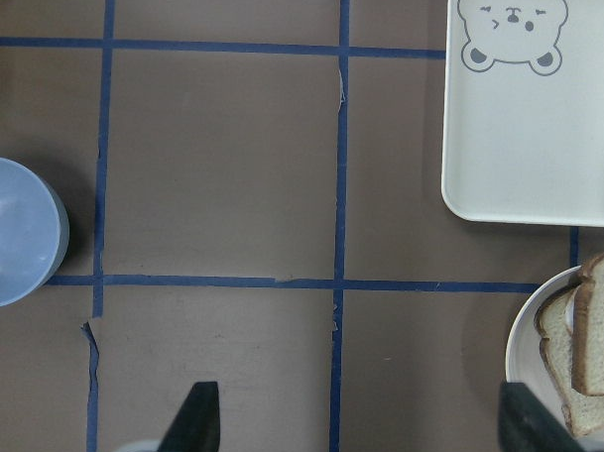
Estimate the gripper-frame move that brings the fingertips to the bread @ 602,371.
0.261 meters to the right, 0.110 meters down, 0.271 meters forward
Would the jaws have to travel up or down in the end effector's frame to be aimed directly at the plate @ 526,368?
down
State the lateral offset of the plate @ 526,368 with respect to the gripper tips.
0.198 meters to the right
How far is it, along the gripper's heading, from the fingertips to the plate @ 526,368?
0.297 meters
